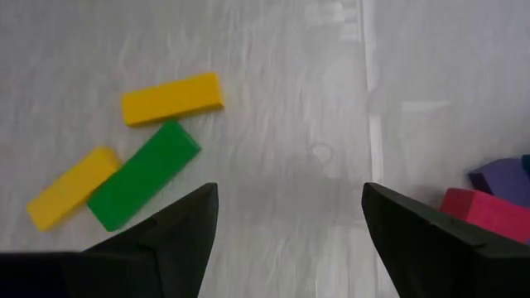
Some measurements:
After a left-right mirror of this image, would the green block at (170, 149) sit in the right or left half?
right

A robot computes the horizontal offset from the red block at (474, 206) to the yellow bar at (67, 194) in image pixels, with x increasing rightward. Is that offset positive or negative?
negative

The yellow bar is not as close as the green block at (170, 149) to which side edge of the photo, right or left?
right

